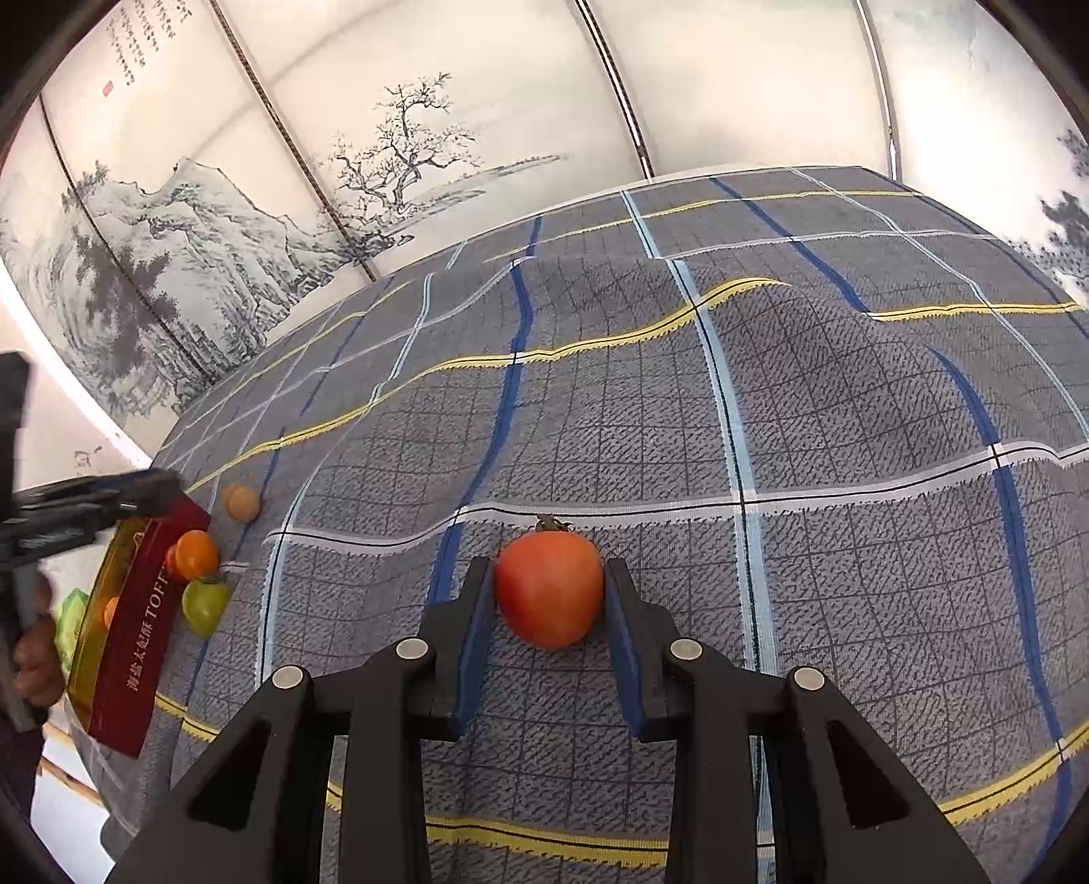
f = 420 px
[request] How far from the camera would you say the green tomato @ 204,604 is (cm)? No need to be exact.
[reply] Looks like 16 cm.
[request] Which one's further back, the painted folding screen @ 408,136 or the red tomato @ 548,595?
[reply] The painted folding screen is farther.
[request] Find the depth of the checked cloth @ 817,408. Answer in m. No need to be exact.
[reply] Maybe 0.13 m.
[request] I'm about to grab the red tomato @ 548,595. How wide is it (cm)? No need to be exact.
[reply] Approximately 3 cm.
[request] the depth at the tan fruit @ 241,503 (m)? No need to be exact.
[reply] I'd estimate 0.23 m.
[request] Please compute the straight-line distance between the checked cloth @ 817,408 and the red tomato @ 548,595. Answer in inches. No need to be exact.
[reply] Best guess: 5 in.
